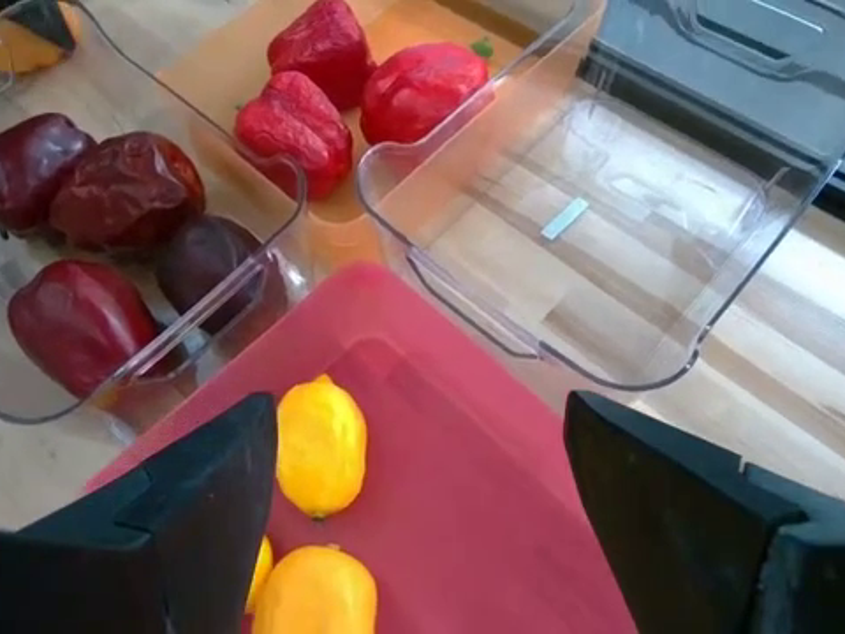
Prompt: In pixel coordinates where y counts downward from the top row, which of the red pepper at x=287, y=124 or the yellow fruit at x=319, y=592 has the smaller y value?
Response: The red pepper.

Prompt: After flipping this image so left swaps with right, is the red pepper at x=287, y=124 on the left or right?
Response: Right.

